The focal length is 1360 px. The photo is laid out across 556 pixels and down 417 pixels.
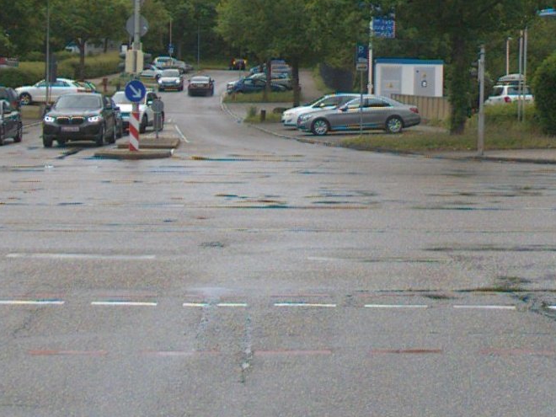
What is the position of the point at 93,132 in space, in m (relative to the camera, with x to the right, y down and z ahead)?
(-5.67, -2.25, 42.41)

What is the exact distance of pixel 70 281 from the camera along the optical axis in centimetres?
1185

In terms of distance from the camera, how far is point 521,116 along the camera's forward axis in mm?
52129

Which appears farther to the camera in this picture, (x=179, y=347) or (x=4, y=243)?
(x=4, y=243)

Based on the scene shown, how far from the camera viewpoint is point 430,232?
1622cm

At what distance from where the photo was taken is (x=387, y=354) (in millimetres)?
8514

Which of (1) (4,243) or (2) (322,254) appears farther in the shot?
(1) (4,243)

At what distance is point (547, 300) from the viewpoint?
10.8 m

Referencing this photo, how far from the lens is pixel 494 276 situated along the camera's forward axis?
40.2ft

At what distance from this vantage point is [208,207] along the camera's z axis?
19.9 meters

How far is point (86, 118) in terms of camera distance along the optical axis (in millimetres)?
42348

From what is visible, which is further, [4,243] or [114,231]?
[114,231]

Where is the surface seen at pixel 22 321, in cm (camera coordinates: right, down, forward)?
(-177, 74, 968)

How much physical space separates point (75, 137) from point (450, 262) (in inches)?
1188

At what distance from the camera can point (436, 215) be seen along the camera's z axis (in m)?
19.0

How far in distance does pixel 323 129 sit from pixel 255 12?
14596mm

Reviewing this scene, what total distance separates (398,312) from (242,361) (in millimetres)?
2197

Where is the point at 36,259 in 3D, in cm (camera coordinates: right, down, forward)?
(-231, 46, 1334)

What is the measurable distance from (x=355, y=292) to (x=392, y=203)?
976cm

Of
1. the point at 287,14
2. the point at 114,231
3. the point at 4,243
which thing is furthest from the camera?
the point at 287,14

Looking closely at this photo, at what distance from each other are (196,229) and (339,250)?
2.75 metres

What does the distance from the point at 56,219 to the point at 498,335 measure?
9.76m

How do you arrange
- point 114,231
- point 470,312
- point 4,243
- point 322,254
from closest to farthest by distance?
1. point 470,312
2. point 322,254
3. point 4,243
4. point 114,231
